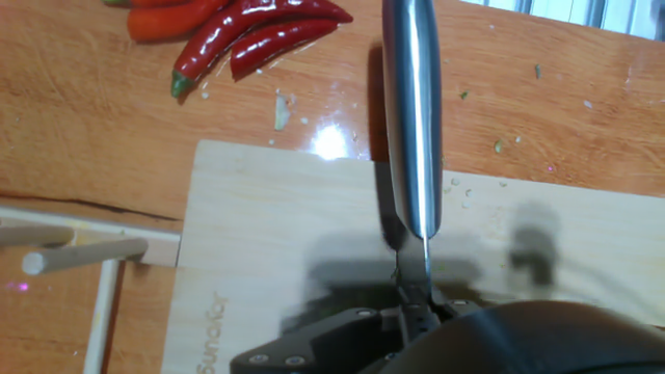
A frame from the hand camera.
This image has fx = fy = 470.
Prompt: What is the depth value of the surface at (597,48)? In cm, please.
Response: 29

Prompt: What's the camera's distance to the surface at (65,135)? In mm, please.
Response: 288

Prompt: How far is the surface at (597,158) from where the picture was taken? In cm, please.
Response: 29

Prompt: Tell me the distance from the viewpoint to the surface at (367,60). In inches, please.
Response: 11

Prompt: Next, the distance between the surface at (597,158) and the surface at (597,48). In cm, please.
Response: 7

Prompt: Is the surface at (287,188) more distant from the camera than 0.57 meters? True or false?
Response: false

